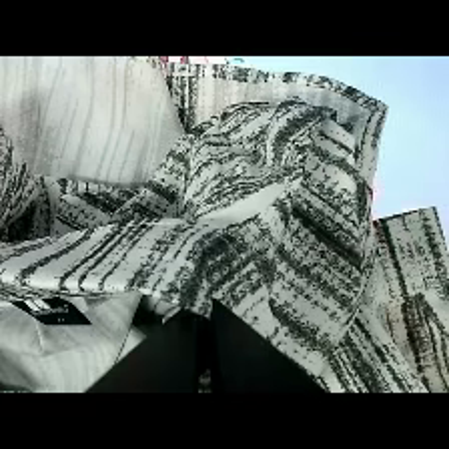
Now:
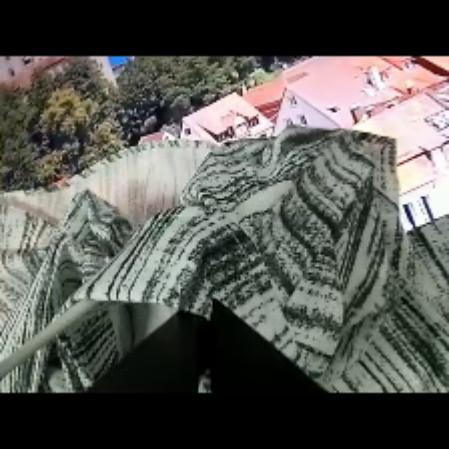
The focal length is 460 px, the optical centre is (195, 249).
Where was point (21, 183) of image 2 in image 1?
out of view
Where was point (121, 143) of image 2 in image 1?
out of view
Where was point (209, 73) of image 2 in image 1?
out of view
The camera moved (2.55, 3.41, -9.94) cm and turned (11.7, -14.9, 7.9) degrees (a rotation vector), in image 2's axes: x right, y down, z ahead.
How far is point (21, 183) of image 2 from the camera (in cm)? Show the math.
In image 1: out of view, so can't triangulate
Depth by eye ~ 51.4 cm
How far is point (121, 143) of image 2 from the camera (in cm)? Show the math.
In image 1: out of view, so can't triangulate
Depth by eye ~ 47.7 cm
